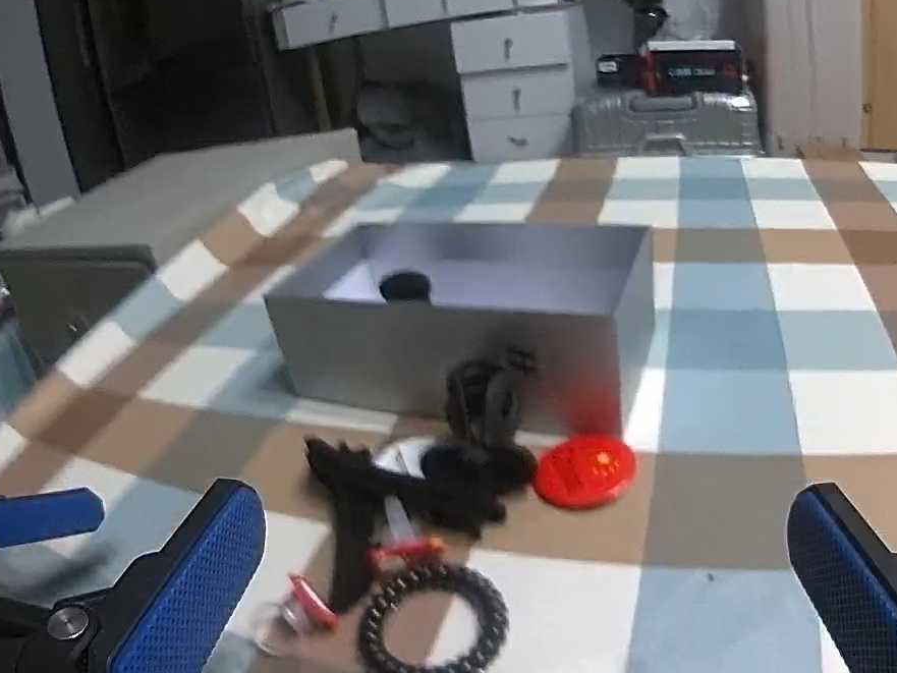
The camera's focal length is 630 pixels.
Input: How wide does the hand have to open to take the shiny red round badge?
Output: 41 mm
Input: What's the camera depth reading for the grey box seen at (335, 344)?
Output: 298 mm
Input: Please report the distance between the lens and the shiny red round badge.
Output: 249 mm
